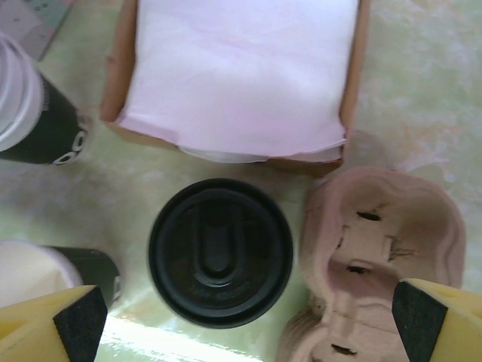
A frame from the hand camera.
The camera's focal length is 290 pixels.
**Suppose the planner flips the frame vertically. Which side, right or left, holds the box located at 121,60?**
Left

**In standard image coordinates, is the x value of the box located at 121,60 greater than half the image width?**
No

